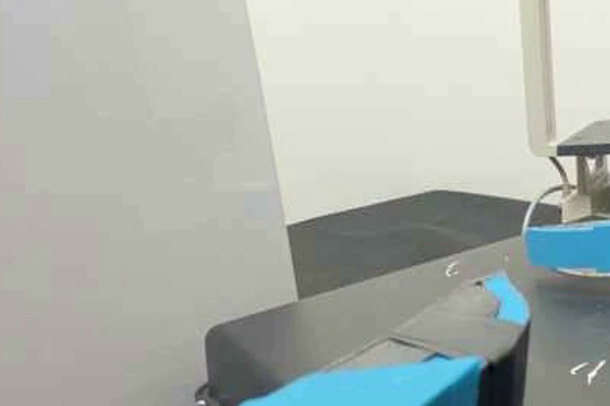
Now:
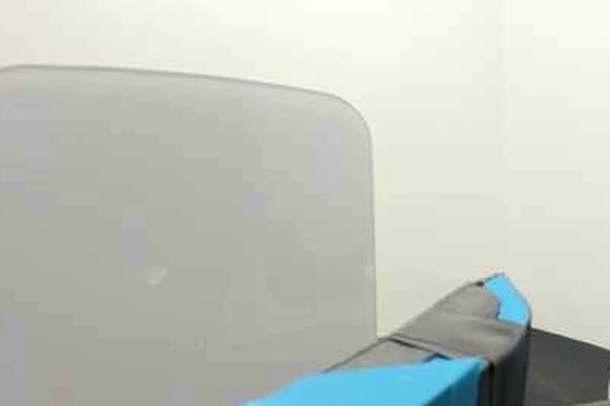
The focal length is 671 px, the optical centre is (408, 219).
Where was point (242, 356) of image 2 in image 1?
[137, 235]
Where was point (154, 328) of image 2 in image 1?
[32, 214]
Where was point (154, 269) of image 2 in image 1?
[18, 152]
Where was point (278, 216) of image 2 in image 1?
[150, 85]
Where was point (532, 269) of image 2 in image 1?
[449, 133]
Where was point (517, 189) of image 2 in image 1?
[426, 53]
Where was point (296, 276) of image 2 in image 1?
[183, 148]
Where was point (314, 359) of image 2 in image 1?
[217, 231]
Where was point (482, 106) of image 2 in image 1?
out of view
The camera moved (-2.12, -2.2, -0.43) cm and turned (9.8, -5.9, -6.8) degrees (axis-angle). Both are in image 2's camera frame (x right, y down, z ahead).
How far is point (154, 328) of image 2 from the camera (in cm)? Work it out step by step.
Match in image 1: (32, 214)
Lens distortion: too large to triangulate
Depth by eye ≈ 38.9 cm
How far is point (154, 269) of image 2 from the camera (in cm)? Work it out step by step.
Match in image 1: (18, 152)
Lens distortion: too large to triangulate
Depth by eye ≈ 38.9 cm
